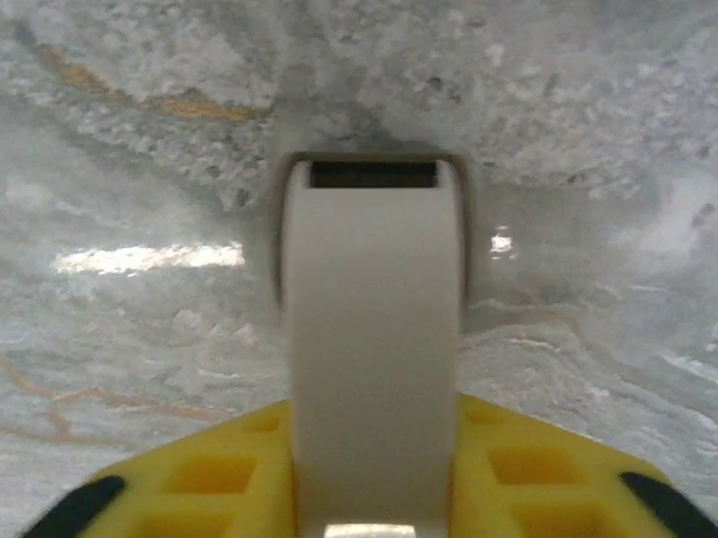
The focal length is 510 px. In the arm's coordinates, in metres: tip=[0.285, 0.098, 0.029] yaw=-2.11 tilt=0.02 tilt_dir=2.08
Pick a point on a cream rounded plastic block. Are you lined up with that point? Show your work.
Cream rounded plastic block: pixel (371, 256)
Where the gripper would land: (371, 420)
Error right in the image ~ 0.000 m
Error up in the image ~ 0.039 m
Image right, in the arm's axes = (cos(yaw), sin(yaw)) = (cos(-2.11), sin(-2.11)) = (-0.513, -0.858)
Image up, in the arm's axes = (-sin(yaw), cos(yaw)) = (0.858, -0.513)
Move = error right * image right + error up * image up = 0.000 * (-0.513, -0.858) + 0.039 * (0.858, -0.513) = (0.033, -0.020) m
Target = tip + move = (0.285, 0.098) + (0.033, -0.020) = (0.318, 0.078) m
Length of the move = sqrt(0.033**2 + (-0.020)**2) = 0.039 m
Lined up (within 0.02 m)? 0.039 >= 0.02, so no
